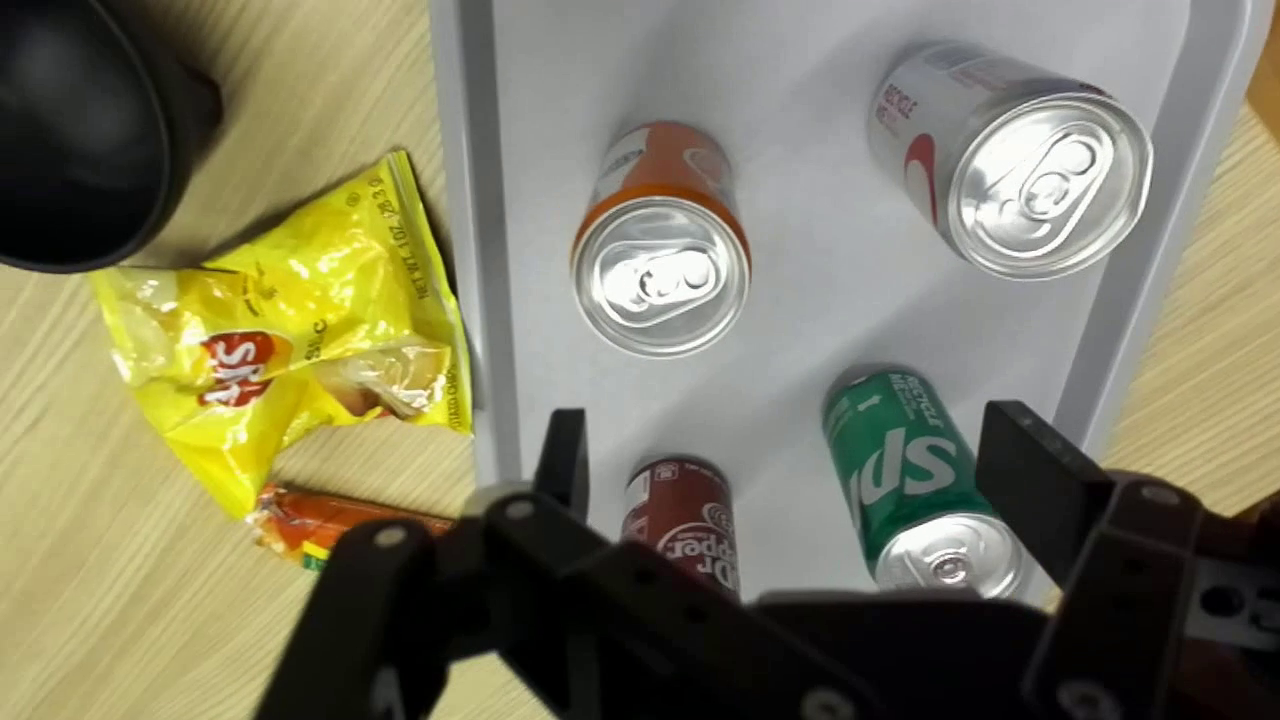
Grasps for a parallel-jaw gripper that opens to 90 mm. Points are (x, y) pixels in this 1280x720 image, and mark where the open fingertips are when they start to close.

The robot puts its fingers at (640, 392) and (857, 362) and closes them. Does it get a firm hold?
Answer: No

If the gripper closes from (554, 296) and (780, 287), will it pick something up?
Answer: Yes

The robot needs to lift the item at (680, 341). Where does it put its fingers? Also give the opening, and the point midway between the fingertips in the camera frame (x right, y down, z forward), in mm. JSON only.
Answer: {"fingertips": [[548, 233], [774, 253]], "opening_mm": 77, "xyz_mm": [5, -37, 248]}

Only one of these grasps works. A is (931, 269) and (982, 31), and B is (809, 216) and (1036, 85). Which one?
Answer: A

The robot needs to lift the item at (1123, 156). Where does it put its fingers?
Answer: [[925, 264], [1095, 48]]

